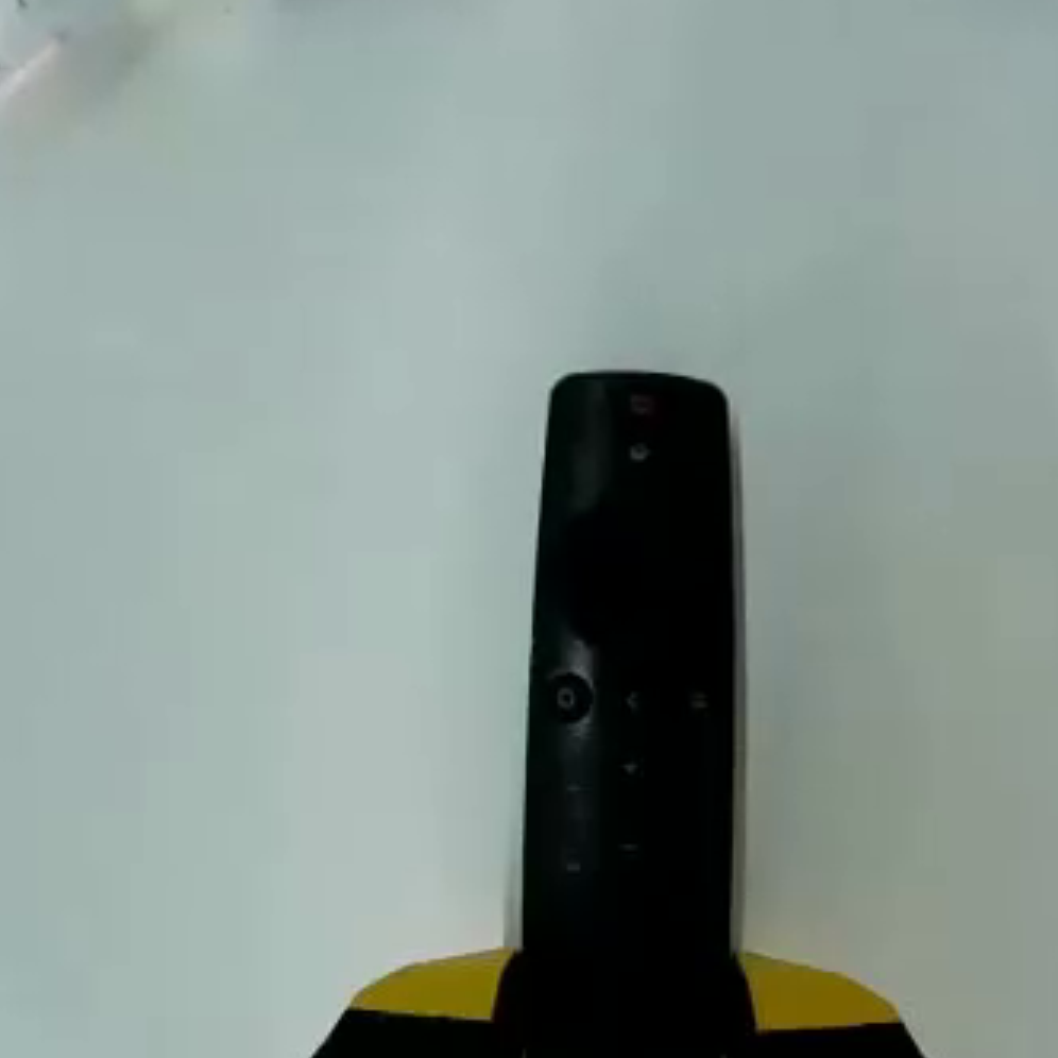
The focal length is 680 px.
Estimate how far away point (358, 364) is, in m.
0.145
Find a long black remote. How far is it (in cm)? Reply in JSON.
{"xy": [632, 642], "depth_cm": 11.4}
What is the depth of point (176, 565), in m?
0.134
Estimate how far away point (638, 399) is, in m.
0.121
